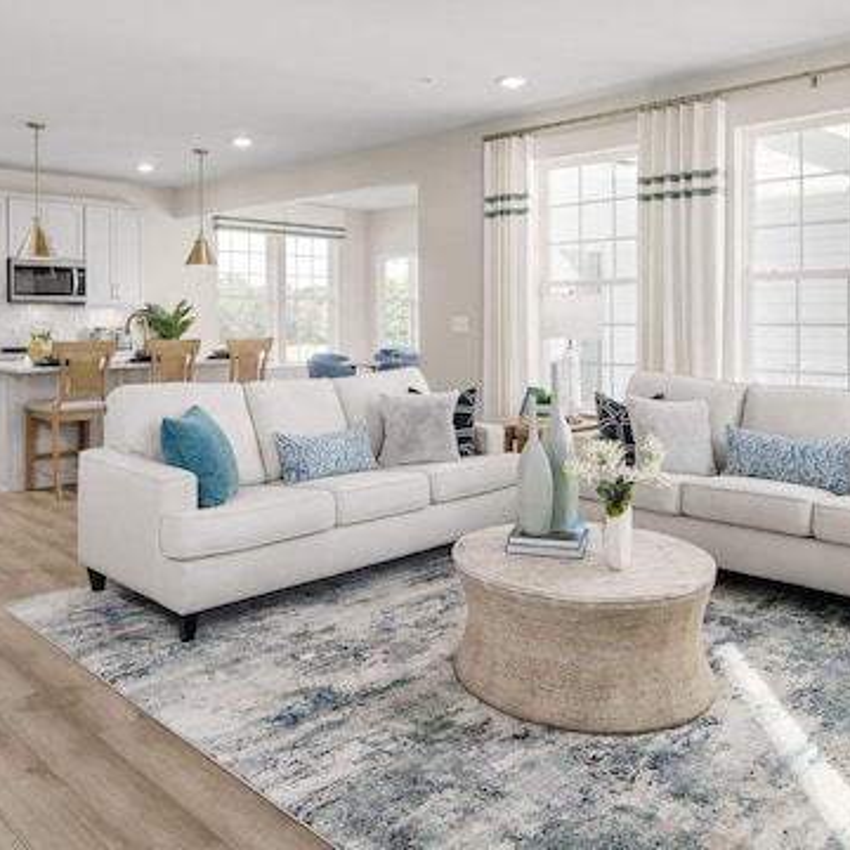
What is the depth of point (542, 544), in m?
3.10
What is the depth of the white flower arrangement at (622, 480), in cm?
287.7
